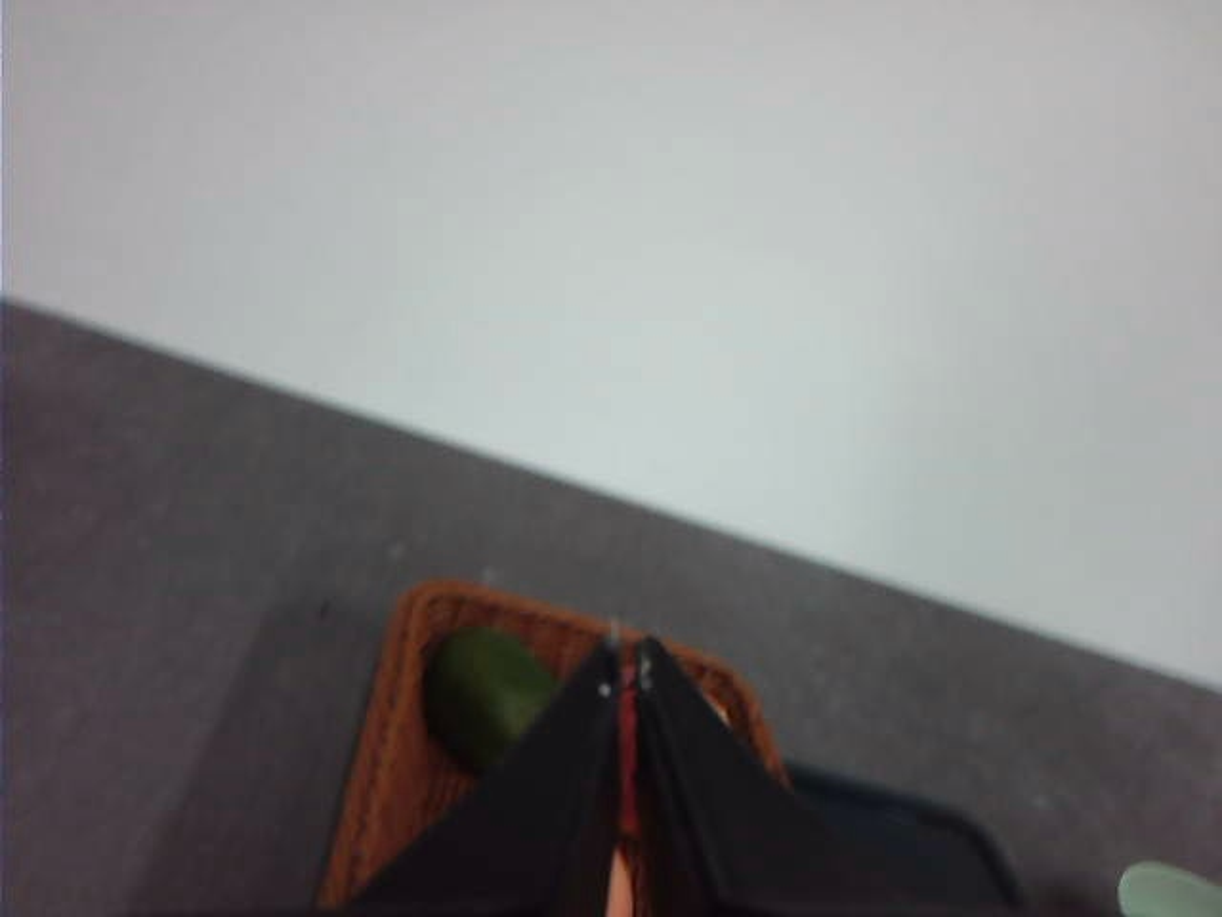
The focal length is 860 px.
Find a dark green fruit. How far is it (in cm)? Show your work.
Position in the image: (487, 696)
Edge pixels: (433, 736), (523, 646)
Size in the image = √((523 - 433)² + (736 - 646)²) = 127 px
Real size ≈ 5.8 cm
Distance = focal length × real size / size in the image = 860 × 5.8 / 127 = 39.3 cm
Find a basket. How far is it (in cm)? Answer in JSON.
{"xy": [392, 774], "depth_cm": 32.7}
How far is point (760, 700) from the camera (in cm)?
59.6
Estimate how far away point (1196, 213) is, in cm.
75.6
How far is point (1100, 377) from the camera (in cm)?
81.2
